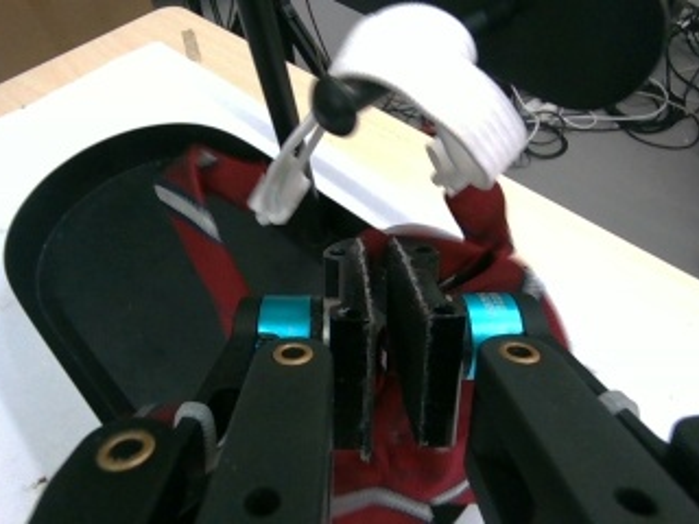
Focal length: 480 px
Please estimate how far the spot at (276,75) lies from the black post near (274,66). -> 0.004 metres
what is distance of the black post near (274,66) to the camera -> 0.174 metres
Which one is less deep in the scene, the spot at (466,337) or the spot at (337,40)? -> the spot at (466,337)
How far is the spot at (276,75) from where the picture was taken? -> 0.177 metres
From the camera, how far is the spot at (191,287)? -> 0.267 metres
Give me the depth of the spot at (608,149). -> 1.272 metres
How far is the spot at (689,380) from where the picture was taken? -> 0.224 metres
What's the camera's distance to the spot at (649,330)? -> 0.262 metres
